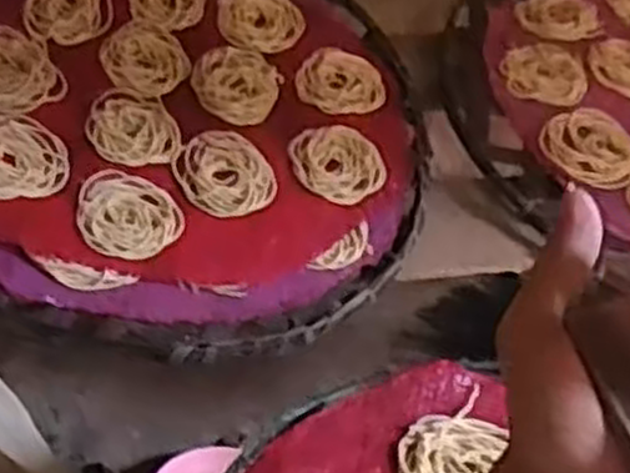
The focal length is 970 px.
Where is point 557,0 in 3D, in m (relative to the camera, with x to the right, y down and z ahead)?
(0.204, -0.203, 0.866)

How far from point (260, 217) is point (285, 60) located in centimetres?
15.6

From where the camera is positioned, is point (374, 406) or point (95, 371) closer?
point (374, 406)

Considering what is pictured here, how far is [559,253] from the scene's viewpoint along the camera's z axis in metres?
0.357

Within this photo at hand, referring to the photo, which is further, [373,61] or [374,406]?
[373,61]

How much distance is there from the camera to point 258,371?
100.8 centimetres

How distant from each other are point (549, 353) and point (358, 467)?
0.551 feet

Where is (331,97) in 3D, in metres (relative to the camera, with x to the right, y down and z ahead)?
(0.010, -0.104, 0.740)

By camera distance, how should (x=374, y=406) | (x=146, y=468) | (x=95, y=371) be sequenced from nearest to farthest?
(x=374, y=406)
(x=146, y=468)
(x=95, y=371)

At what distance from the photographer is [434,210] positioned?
70.8 cm

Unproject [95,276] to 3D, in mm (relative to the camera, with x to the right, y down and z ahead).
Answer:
(-139, 25, 602)

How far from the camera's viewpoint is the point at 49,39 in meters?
0.724

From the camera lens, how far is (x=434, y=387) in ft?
1.700

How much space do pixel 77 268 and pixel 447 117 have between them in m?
0.316

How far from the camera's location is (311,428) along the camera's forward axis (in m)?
0.484

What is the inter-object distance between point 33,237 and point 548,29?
19.10 inches

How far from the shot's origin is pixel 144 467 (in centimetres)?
91.1

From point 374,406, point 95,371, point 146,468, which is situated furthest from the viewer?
point 95,371

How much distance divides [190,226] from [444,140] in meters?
0.220

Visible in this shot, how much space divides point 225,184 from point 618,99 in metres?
0.333

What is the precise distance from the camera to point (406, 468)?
47.9cm

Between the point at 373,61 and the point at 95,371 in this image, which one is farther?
the point at 95,371

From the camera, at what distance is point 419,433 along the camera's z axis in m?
0.493
